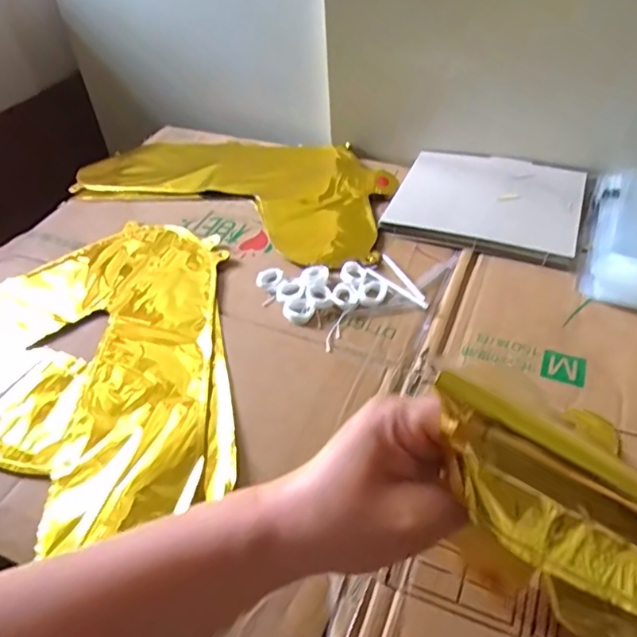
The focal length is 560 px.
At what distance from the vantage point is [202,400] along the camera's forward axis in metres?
0.452

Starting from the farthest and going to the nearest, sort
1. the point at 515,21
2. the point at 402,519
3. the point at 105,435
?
the point at 515,21
the point at 105,435
the point at 402,519

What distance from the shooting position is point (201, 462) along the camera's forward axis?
408mm

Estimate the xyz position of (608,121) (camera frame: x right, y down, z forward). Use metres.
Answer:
(0.354, -0.240, 0.689)

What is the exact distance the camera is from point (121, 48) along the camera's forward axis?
113.9 centimetres

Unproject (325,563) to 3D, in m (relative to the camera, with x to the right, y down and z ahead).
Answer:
(0.003, 0.106, 0.245)

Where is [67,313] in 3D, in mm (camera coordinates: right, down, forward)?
(-235, -5, 527)

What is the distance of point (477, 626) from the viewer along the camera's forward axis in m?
0.332

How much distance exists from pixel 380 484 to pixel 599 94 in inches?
25.15

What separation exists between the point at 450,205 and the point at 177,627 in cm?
50.4

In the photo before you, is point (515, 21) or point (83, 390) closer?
point (83, 390)

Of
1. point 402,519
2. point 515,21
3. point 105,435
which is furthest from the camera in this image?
point 515,21

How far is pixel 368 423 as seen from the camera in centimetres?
24.5

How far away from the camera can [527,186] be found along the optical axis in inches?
25.52

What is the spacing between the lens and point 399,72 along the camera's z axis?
0.692m

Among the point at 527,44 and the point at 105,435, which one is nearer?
the point at 105,435

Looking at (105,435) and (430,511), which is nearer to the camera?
(430,511)

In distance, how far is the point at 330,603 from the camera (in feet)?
1.132

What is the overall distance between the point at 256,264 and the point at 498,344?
251 millimetres

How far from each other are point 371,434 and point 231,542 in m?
0.079

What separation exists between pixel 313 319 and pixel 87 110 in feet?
2.461

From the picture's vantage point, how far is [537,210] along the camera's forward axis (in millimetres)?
615

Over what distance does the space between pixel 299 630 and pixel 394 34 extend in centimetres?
62.3
